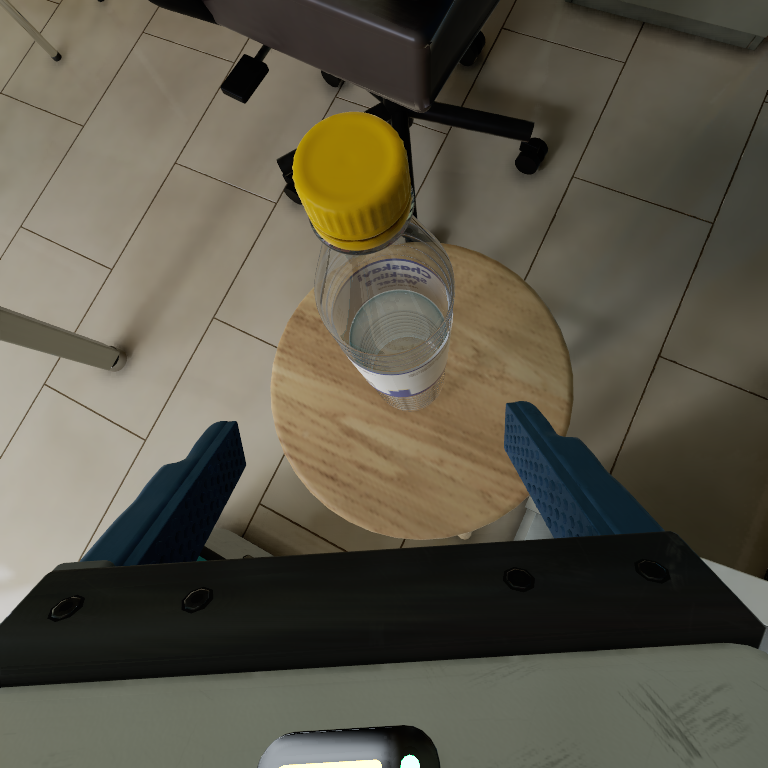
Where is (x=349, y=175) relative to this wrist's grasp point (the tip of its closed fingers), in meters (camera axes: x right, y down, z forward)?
(-0.005, -0.073, -0.054)

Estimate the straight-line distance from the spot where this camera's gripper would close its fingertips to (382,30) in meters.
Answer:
0.444

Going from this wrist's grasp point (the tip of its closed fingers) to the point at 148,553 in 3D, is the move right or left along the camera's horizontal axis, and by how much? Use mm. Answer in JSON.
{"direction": "left", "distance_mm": 50}

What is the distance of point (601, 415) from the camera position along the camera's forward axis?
0.807 m

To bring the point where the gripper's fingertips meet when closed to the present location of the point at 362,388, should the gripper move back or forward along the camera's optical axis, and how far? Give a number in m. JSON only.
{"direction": "forward", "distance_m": 0.248}

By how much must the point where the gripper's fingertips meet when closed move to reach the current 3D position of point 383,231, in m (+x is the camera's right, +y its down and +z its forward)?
(0.004, -0.062, -0.044)

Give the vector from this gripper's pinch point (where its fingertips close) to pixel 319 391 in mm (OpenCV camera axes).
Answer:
(-59, -12, 251)

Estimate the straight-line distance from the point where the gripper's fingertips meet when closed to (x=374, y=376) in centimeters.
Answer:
7.7

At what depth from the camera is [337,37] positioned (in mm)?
452

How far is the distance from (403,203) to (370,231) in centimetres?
1.2

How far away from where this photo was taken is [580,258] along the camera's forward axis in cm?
86.6

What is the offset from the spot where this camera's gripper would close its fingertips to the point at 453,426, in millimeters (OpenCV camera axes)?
(69, 20, 231)

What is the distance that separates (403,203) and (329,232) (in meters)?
0.022

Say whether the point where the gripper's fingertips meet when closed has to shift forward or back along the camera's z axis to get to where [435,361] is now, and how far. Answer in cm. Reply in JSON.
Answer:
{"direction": "forward", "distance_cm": 7.0}

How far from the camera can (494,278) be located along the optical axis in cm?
41.3

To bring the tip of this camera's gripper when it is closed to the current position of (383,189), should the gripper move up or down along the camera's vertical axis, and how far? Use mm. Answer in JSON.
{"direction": "up", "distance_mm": 69}

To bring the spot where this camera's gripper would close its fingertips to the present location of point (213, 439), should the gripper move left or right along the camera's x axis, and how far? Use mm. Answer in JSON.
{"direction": "left", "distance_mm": 54}

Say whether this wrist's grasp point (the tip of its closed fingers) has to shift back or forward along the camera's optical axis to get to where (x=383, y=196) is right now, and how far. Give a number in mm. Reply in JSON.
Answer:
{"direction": "back", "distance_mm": 55}

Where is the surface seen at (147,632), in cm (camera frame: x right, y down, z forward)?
(-3.4, 3.6, 6.2)

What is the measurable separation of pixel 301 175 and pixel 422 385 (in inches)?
6.98
